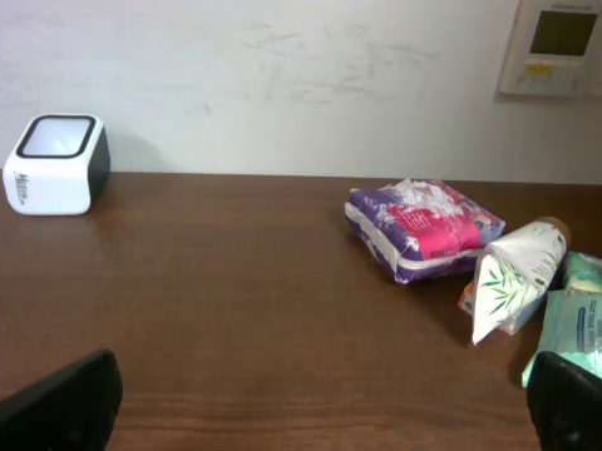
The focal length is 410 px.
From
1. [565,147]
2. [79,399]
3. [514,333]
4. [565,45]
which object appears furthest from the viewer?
[565,147]

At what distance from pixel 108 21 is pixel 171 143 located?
170mm

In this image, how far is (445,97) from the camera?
597 millimetres

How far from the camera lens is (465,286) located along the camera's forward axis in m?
0.404

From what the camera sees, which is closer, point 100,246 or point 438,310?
point 438,310

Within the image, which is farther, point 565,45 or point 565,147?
point 565,147

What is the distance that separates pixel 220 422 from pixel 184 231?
256 millimetres

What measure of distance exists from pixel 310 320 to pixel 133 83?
41.8 centimetres

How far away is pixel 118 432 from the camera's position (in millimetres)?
260

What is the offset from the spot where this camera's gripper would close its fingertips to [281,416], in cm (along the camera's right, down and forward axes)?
(-1.7, 9.4, 17.8)

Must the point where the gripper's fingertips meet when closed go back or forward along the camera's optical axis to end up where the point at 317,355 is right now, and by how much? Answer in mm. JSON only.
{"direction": "forward", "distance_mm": 225}

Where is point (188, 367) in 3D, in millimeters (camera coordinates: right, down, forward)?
(-83, 106, 306)

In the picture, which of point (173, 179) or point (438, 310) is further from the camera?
point (173, 179)

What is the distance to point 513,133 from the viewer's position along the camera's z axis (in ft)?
2.070

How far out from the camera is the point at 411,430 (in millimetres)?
266

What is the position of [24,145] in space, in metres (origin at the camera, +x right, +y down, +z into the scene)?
(-0.331, -0.096, 0.499)

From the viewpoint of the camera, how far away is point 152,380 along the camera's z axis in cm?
29.6

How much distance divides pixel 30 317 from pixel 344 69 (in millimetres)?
469

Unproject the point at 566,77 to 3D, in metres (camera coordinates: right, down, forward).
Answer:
(0.398, -0.223, 0.586)

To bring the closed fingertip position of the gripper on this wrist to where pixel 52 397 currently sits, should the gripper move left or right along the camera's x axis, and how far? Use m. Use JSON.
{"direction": "left", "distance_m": 0.049}

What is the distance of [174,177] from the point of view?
0.610 m

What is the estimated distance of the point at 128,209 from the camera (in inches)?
20.27

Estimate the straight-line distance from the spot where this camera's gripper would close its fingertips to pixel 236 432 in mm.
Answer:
199

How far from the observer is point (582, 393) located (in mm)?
72

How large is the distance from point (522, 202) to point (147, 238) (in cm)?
53.1

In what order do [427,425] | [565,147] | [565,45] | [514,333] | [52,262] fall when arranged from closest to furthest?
[427,425], [514,333], [52,262], [565,45], [565,147]

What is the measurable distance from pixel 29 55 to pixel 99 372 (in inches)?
23.61
